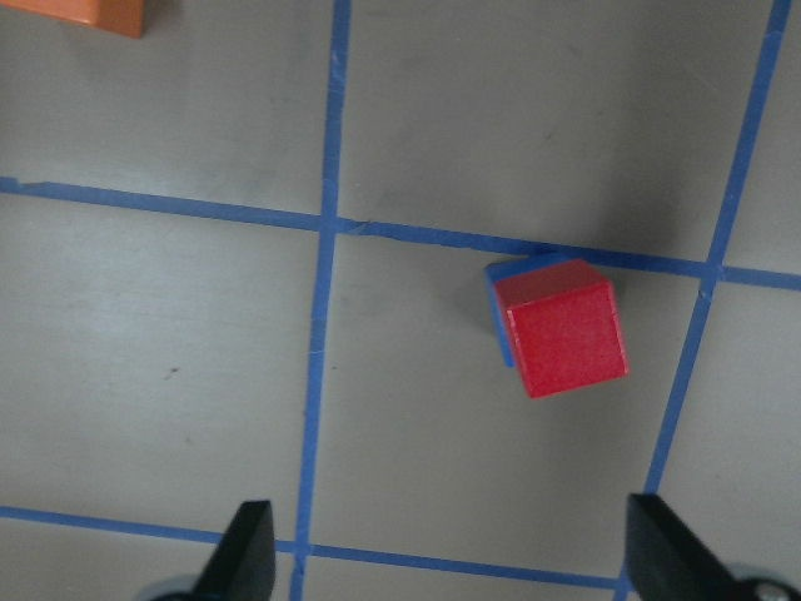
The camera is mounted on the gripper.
What's the grasp width for the red block at (557, 307)? approx. 5.0 centimetres
